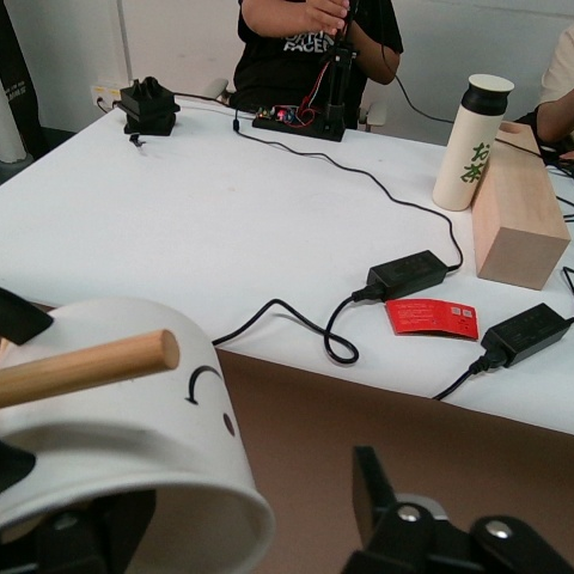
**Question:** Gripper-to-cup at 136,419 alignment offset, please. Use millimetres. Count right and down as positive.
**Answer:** [-33, -27]

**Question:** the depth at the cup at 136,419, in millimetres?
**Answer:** 136

